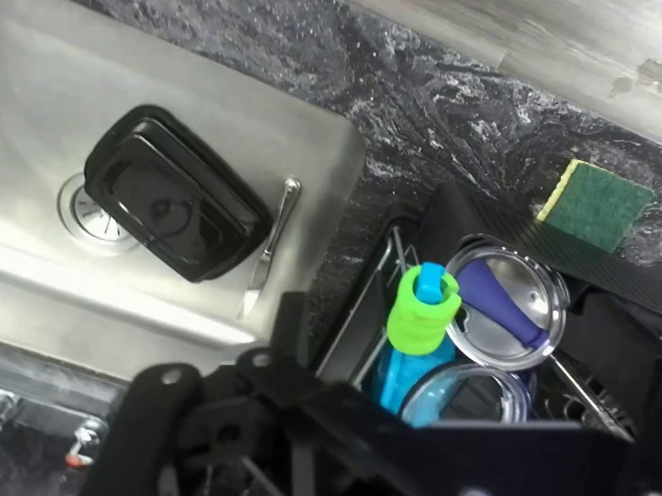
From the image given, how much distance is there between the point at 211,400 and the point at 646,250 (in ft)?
1.727

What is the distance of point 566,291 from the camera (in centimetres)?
34.4

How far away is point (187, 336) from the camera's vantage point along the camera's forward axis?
2.352 feet

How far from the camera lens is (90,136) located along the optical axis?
2.012 feet

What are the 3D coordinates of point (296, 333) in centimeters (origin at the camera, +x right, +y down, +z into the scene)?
(-0.9, 2.2, 13.0)

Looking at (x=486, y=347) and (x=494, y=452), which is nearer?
(x=494, y=452)

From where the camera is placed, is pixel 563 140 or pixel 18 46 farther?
pixel 18 46

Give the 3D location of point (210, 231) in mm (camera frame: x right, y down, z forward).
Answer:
(-142, -20, 609)

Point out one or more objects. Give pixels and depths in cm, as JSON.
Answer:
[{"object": "silver knife", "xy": [281, 215], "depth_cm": 64.1}, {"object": "green-and-yellow sponge", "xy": [602, 204], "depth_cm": 46.4}]

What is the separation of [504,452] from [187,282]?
655mm

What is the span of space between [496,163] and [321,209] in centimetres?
23.1

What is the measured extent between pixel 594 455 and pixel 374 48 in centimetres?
38.8

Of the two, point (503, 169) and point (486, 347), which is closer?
point (486, 347)

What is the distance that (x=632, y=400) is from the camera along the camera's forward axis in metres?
0.129

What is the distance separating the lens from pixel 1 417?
1.936 ft

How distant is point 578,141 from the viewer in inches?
17.81

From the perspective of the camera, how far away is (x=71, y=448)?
0.623 metres

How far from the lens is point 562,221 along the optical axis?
0.475 metres
